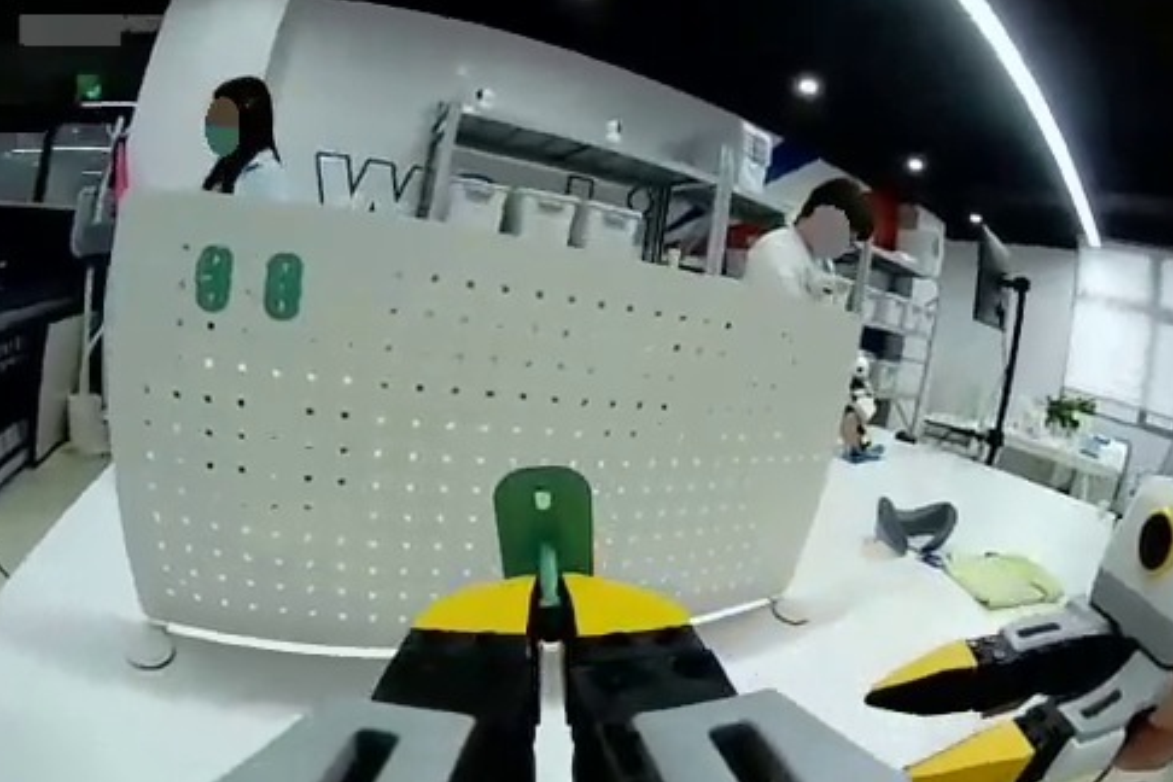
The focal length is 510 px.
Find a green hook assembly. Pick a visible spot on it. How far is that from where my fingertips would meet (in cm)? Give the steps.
Where the fingertips would meet: pixel (529, 535), depth ≈ 12.4 cm
Green hook assembly: pixel (541, 532), depth ≈ 11.9 cm
Ahead = object depth - fingertip depth = 11.9 - 12.4 = -0.5 cm
Right of the fingertips ≈ 0.3 cm
Down from the fingertips ≈ -0.3 cm
Straight-line distance = sqrt(ahead^2 + right^2 + down^2) = sqrt((-0.5)^2 + 0.3^2 + (-0.3)^2) = 0.7 cm
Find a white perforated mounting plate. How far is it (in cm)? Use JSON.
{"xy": [479, 447], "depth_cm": 37.4}
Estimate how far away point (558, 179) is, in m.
2.92
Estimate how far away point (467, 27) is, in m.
2.57
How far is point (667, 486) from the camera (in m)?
0.44
